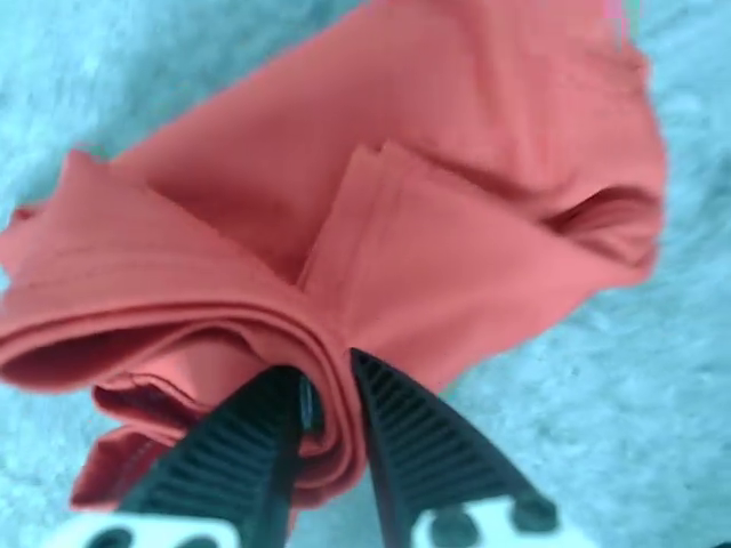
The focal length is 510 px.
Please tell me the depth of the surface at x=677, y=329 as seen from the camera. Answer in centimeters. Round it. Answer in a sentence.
From where the picture was taken, the surface at x=677, y=329 is about 20 cm away.
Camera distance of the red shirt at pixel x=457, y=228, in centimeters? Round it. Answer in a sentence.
The estimated depth of the red shirt at pixel x=457, y=228 from the camera is 16 cm.
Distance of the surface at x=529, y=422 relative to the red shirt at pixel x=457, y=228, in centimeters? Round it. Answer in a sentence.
As the crow flies, the red shirt at pixel x=457, y=228 to the surface at x=529, y=422 is 10 cm.
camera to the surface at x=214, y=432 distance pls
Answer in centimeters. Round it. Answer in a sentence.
The range from the camera to the surface at x=214, y=432 is 10 cm.
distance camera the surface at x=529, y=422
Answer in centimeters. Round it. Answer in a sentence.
The z-distance from the camera to the surface at x=529, y=422 is 21 cm.
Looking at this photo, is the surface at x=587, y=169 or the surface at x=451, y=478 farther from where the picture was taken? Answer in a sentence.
Ranking the surface at x=587, y=169 and the surface at x=451, y=478 by depth, the farther comes out as the surface at x=587, y=169.
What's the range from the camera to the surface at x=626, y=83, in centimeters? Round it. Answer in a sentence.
From the lens, the surface at x=626, y=83 is about 15 cm away.
